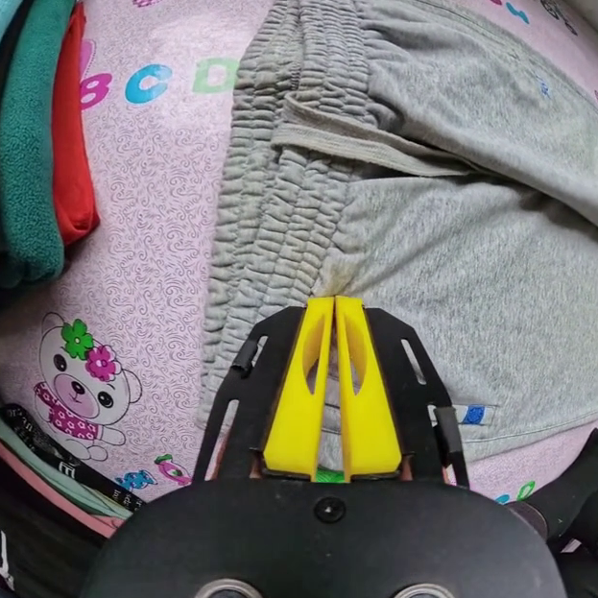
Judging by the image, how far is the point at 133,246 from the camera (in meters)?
0.20

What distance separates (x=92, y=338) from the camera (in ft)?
0.64

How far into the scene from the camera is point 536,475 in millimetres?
252

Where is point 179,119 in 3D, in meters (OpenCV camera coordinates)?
(-0.104, -0.151, 0.189)

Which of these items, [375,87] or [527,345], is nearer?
[375,87]

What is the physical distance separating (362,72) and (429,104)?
6.0 cm

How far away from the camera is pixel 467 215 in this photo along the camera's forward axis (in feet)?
0.63

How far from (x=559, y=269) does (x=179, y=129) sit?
40.9 centimetres

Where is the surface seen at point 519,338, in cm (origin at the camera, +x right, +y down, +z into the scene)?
(22.3, 3.9, 21.5)

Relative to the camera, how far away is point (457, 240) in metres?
0.20

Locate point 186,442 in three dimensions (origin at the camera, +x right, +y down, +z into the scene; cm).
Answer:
(-10.0, 12.3, 20.7)

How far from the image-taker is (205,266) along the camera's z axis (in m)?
0.20

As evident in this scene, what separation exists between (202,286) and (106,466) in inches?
8.49

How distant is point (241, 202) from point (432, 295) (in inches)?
6.57

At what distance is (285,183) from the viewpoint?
190mm

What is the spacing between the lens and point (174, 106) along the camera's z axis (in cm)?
18.7

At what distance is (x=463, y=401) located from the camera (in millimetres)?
212

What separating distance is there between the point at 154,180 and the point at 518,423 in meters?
0.44

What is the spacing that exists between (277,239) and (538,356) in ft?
0.98
